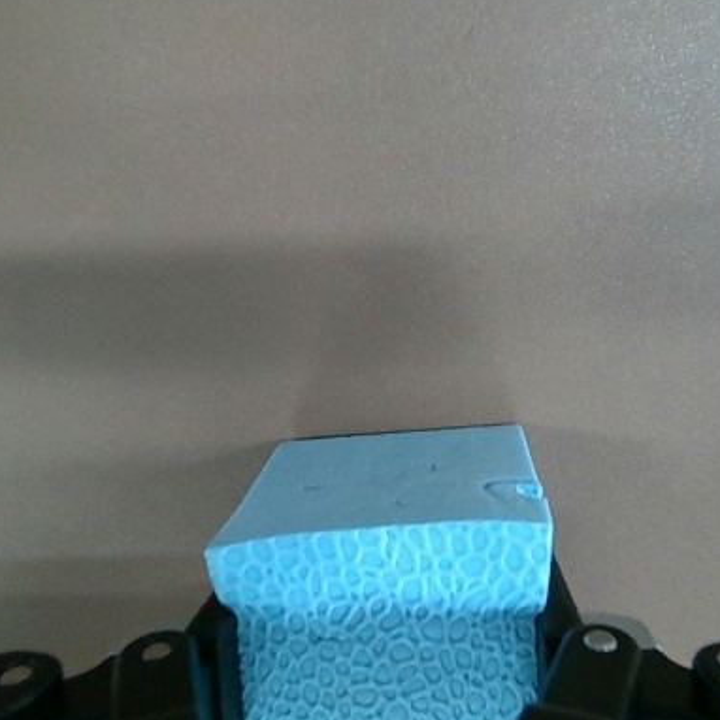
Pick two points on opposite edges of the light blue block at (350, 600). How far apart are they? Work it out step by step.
True size ≈ 5.4 cm
Edge pixels: (232, 608), (546, 587)
Size in the image = √((546 − 232)² + (608 − 587)²) = 315 px
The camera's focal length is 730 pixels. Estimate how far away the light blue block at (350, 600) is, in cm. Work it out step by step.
Distance from the camera = focal length × true size / size in the image = 730 × 5.4 / 315 = 12.5 cm
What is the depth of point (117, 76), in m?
0.170
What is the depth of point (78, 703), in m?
0.107
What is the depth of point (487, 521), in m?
0.122
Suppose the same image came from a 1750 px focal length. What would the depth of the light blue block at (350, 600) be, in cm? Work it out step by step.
Distance from the camera = focal length × true size / size in the image = 1750 × 5.4 / 315 = 30.0 cm
